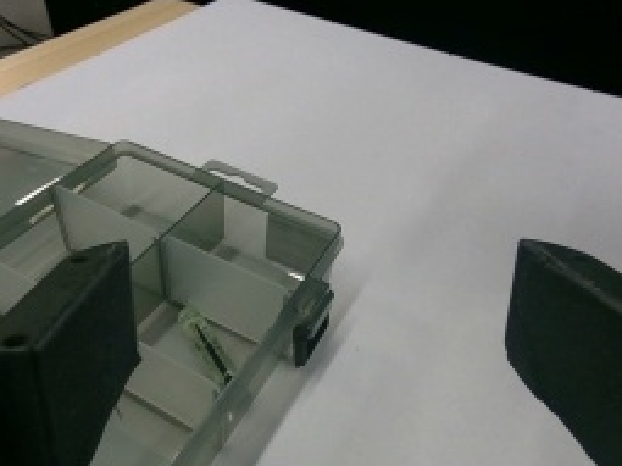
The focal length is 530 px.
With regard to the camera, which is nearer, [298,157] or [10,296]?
[10,296]

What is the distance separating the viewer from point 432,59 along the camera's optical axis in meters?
0.485

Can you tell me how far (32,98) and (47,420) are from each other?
380 millimetres

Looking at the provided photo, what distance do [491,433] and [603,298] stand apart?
6.52 inches

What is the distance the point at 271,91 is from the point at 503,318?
0.815 ft

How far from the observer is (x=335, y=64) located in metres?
0.459

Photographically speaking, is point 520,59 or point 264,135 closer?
point 264,135

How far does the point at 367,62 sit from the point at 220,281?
31.5 cm

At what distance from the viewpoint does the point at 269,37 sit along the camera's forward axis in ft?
1.614

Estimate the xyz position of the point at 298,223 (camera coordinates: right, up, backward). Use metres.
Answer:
(-0.006, 0.005, -0.246)

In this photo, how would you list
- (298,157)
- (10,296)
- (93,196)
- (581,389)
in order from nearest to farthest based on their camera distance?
(581,389) → (10,296) → (93,196) → (298,157)

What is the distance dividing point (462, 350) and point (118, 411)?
0.494 feet

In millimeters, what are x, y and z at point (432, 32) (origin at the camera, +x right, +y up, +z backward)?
(197, 326, -873)

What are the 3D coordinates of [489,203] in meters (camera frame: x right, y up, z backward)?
(0.108, 0.018, -0.329)

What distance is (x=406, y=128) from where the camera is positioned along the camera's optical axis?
15.31 inches

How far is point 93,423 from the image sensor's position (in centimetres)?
6.9

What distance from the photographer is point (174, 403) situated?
194 millimetres

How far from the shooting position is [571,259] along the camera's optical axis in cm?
8.2

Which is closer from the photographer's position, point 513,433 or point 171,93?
point 513,433

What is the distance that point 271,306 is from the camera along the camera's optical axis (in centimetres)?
21.2

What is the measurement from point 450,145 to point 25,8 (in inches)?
62.28

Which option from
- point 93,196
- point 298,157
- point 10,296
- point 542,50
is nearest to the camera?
point 10,296

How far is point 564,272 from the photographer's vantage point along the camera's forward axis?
0.078 meters
